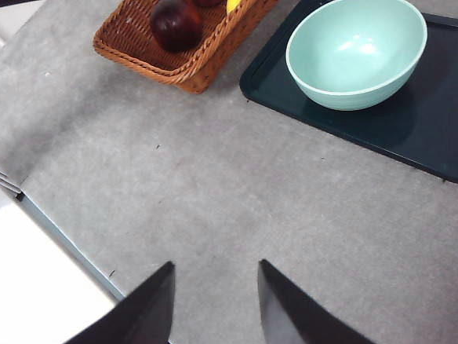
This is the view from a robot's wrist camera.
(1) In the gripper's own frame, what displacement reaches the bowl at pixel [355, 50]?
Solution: right by 14.9 cm, up by 7.1 cm, forward by 30.0 cm
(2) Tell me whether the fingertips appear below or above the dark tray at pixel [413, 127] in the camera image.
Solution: below
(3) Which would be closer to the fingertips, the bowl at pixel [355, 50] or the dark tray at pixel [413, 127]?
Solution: dark tray
